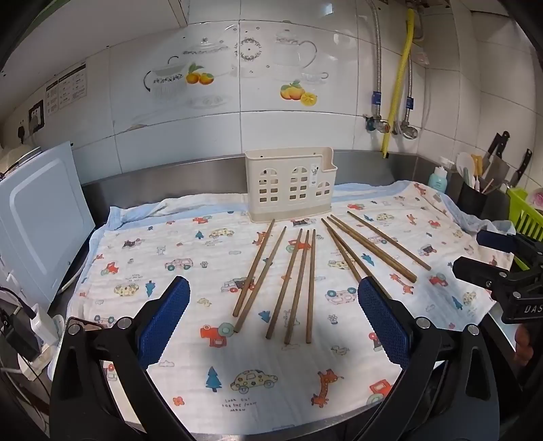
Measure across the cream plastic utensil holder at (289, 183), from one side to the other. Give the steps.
Actual size ~ 15.6 cm
Opposite edges: (290, 147), (294, 218)
Size in pixels = sqrt((294 - 290)**2 + (218 - 147)**2) = 71 px
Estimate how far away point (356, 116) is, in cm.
52.6
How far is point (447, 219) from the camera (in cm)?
45.3
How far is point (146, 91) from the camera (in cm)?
35.7
